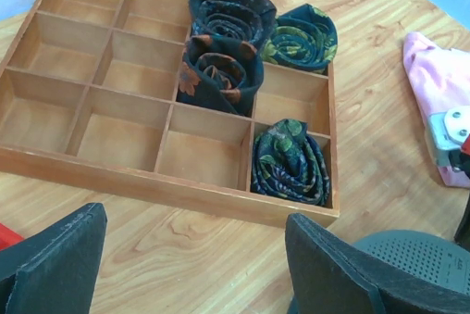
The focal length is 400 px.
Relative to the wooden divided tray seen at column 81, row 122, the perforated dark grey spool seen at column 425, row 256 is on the right in the image.
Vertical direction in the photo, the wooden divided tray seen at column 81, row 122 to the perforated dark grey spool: down.
